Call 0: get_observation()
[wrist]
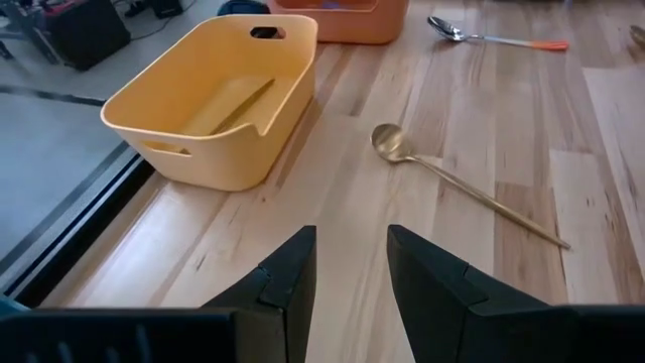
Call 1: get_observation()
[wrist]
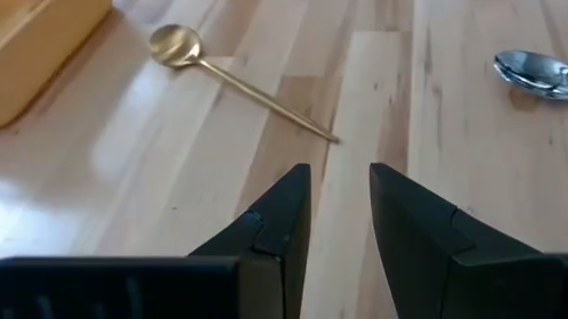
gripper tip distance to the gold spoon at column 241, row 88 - 167mm
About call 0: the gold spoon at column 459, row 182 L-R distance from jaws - 104mm to the right
